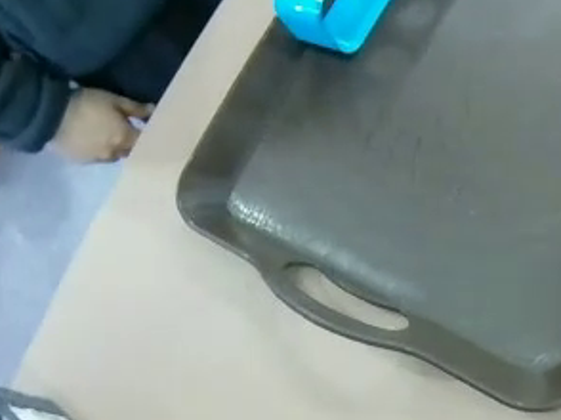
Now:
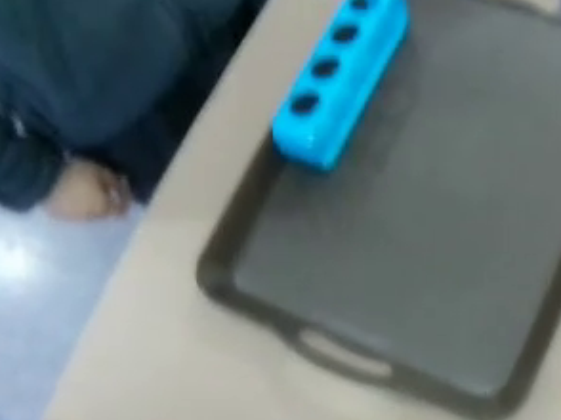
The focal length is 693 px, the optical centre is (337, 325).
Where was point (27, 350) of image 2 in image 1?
hidden
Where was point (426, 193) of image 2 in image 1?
[476, 86]
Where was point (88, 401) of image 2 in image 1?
[64, 351]
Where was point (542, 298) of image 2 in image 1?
out of view
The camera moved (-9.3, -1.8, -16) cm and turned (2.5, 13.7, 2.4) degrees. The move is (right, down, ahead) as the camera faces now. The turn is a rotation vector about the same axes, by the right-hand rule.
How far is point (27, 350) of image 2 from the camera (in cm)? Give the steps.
In image 1: hidden, so can't triangulate
Estimated depth ≈ 166.0 cm
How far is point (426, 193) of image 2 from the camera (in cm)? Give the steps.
In image 1: (476, 86)
Lens distortion: too large to triangulate
Estimated depth ≈ 56.7 cm
